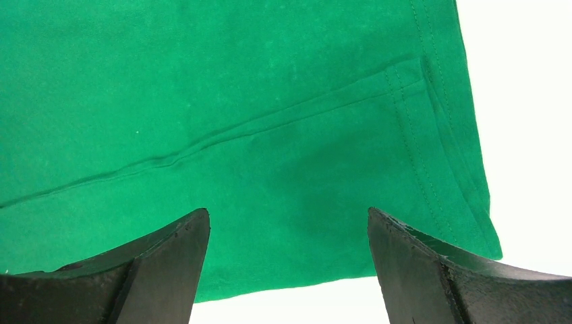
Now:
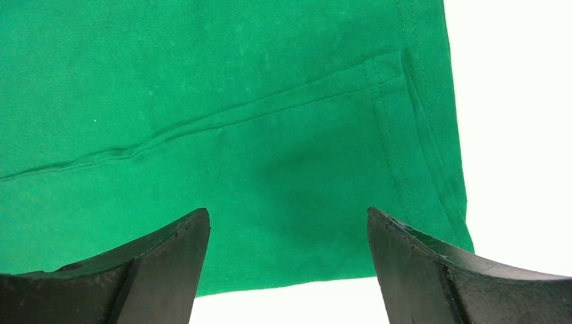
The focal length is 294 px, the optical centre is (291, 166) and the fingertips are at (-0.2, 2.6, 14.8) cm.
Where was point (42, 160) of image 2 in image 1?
[89, 171]
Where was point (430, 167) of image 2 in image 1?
[452, 166]
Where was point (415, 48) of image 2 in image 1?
[432, 55]
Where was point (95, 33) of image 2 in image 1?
[139, 53]
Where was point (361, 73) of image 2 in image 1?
[383, 80]
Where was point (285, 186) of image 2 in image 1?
[314, 188]
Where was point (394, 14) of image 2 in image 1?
[412, 25]
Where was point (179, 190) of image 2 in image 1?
[214, 195]
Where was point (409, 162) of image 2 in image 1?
[431, 161]
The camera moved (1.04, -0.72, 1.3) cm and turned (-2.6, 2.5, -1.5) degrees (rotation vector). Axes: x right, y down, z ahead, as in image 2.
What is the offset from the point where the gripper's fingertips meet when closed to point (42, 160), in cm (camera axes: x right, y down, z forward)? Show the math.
Same point in image 1: (89, 171)
Lens distortion: small, but the parallax is too slight for a reliable depth
Depth ≈ 21.0 cm
Right of the camera ≈ -18.1 cm
Down from the camera ≈ -0.4 cm
Offset = (right, down, depth) - fingertips = (-18.1, -0.4, 21.0) - (-0.2, 2.6, 14.8) = (-17.9, -3.0, 6.2) cm
Between the fingers? no
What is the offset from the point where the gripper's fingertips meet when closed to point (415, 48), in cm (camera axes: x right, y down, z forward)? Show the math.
Same point in image 1: (432, 55)
Lens distortion: small
Corrected for the turn = (432, 55) rotated by (2.6, -2.5, 1.5) degrees = (422, 45)
Disparity in x = 422 - 415 = 7 px, too small to triangulate
Depth ≈ 15.8 cm
Right of the camera = (x - centre x) * depth / focal length = (415 - 291) * 15.8 / 294 = 6.7 cm
Down from the camera = (y - centre y) * depth / focal length = (48 - 166) * 15.8 / 294 = -6.3 cm
Offset = (right, down, depth) - fingertips = (6.7, -6.3, 15.8) - (-0.2, 2.6, 14.8) = (6.9, -8.9, 1.0) cm
Between the fingers? no
